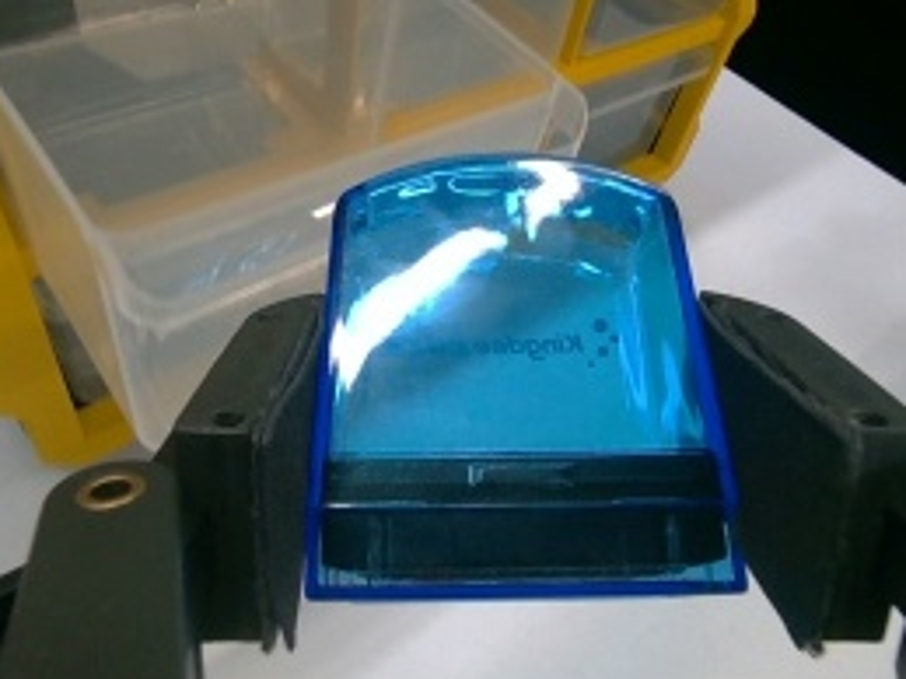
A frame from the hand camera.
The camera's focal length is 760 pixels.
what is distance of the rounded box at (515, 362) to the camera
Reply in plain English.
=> 9.1 centimetres from the camera.
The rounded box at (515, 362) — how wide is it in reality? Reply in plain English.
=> Best guess: 4.5 centimetres.
